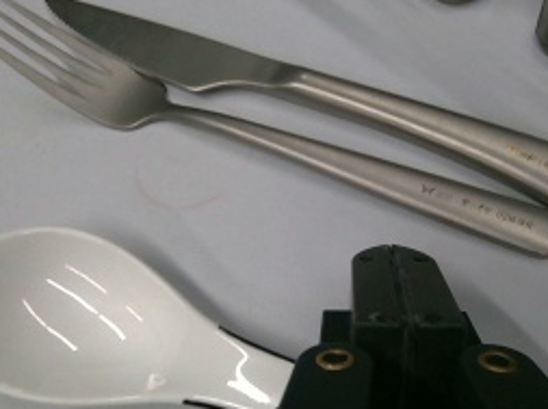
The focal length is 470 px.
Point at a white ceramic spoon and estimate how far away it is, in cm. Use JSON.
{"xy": [72, 330], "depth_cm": 12.0}
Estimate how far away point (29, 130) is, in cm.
16.5
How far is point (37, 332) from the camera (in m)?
0.12
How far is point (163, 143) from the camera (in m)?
0.15
